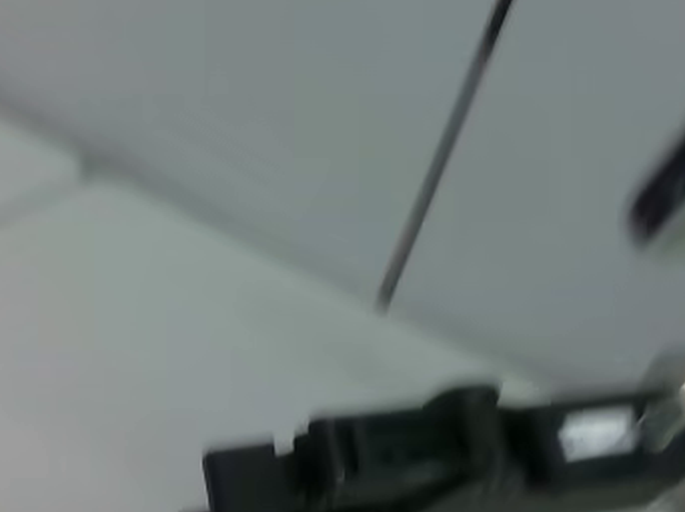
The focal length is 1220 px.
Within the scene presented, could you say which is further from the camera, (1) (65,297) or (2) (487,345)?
(2) (487,345)

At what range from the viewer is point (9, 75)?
77.5 cm

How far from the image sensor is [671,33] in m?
0.636

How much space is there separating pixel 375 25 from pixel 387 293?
157 mm

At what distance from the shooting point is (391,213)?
72.4 cm

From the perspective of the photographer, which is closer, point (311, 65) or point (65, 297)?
point (65, 297)

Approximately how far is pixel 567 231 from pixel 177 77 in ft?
0.821

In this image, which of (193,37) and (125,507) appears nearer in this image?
(125,507)

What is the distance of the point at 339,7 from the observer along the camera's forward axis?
0.689m

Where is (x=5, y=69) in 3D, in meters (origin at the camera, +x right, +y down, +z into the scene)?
(-0.218, -0.121, 0.774)

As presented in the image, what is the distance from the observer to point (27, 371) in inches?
20.84

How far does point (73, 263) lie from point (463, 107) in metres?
0.234

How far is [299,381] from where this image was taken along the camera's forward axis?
0.606 meters

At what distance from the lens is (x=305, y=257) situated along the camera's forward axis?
2.398ft

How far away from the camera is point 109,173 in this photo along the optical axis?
734mm

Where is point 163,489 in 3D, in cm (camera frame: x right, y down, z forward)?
(-7.2, 9.4, 49.4)

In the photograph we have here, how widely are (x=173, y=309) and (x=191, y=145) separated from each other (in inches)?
6.34

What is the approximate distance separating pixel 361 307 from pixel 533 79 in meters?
0.160

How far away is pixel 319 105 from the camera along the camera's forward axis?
0.715 m

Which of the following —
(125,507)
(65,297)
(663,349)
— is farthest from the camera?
(663,349)

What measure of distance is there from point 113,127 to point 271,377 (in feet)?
0.797

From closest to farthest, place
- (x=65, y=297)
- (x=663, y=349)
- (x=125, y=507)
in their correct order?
(x=125, y=507), (x=65, y=297), (x=663, y=349)

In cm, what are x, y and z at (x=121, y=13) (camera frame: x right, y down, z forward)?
(-13.5, -14.9, 73.5)
